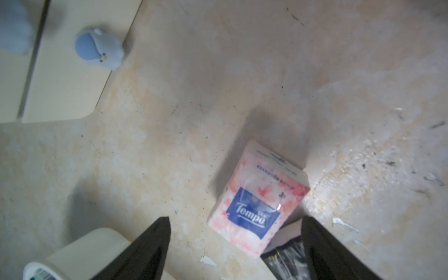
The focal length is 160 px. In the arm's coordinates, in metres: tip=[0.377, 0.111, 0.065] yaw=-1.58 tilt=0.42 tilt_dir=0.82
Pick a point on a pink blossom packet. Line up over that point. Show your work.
Pink blossom packet: at (259, 201)
Where the gripper would land: (240, 202)
Gap right in the image ≈ 0.014 m
Gap up in the image ≈ 0.003 m
Image right, in the arm's axes = (cos(yaw), sin(yaw)) = (cos(-1.58), sin(-1.58)) = (-0.009, -1.000)
Image up, in the arm's axes = (-sin(yaw), cos(yaw)) = (1.000, -0.009)
Move = gap right × image right + gap up × image up = 0.014 × (-0.009, -1.000) + 0.003 × (1.000, -0.009) = (0.003, -0.014) m
Goal = tip + move = (0.377, 0.111) + (0.003, -0.014) = (0.380, 0.097) m
Distance to move = √(0.003² + (-0.014)²) = 0.014 m
Lined up before moving (within 0.02 m)? 0.014 < 0.02, so yes
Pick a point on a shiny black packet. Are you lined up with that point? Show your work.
Shiny black packet: at (286, 261)
Where the gripper would land: (240, 202)
Gap right in the image ≈ 0.035 m
Gap up in the image ≈ -0.046 m
Image right, in the arm's axes = (cos(yaw), sin(yaw)) = (cos(-1.58), sin(-1.58)) = (-0.009, -1.000)
Image up, in the arm's axes = (-sin(yaw), cos(yaw)) = (1.000, -0.009)
Move = gap right × image right + gap up × image up = 0.035 × (-0.009, -1.000) + (-0.046) × (1.000, -0.009) = (-0.046, -0.035) m
Goal = tip + move = (0.377, 0.111) + (-0.046, -0.035) = (0.331, 0.076) m
Distance to move = √((-0.046)² + (-0.035)²) = 0.058 m
Lined up (within 0.02 m)? 0.058 ≥ 0.02, so no
